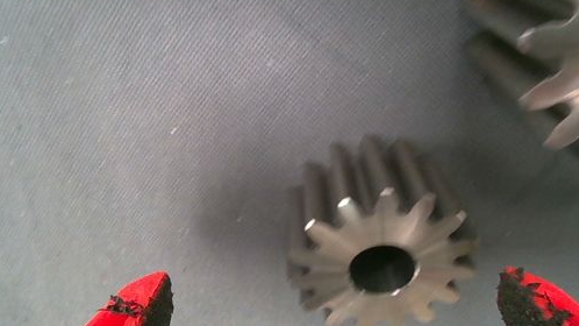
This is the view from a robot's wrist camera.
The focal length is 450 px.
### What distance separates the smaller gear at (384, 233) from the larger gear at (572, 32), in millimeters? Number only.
51

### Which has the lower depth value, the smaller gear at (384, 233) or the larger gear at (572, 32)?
larger gear

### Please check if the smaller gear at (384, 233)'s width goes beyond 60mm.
no

